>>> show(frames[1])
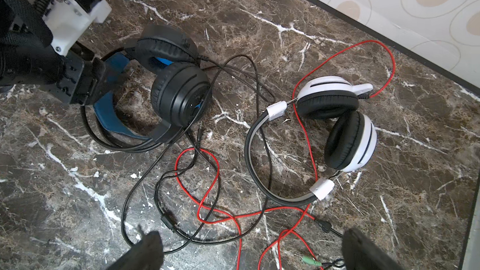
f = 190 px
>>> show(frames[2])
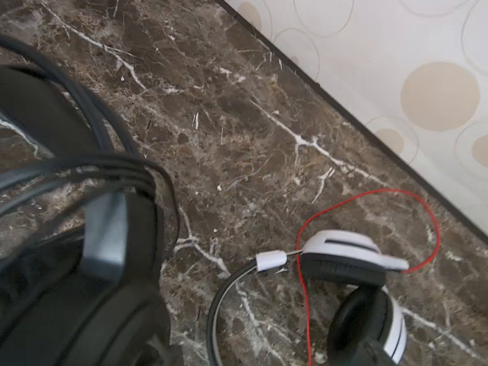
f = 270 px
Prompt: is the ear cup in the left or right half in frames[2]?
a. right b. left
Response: a

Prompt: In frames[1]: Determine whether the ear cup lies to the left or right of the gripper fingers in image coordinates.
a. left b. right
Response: b

